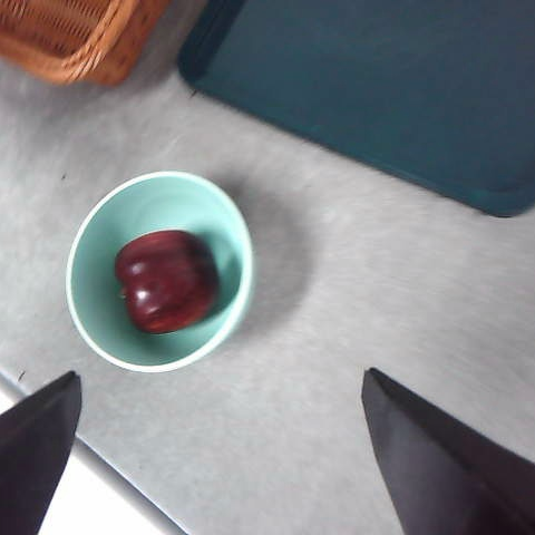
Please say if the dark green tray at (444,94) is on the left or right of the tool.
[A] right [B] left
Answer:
A
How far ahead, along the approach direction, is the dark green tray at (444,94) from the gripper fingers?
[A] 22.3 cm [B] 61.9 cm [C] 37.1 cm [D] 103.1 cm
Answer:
A
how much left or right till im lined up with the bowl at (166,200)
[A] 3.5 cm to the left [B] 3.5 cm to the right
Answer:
A
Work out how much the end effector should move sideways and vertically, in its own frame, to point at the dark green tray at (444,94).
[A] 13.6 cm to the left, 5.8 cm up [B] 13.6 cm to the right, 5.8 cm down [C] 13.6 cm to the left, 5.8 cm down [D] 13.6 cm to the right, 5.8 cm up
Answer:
D
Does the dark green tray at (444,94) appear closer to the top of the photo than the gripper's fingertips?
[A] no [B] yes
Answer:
B
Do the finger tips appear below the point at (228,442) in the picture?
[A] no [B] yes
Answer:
A
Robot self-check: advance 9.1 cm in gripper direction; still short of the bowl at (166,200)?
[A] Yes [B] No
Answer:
A
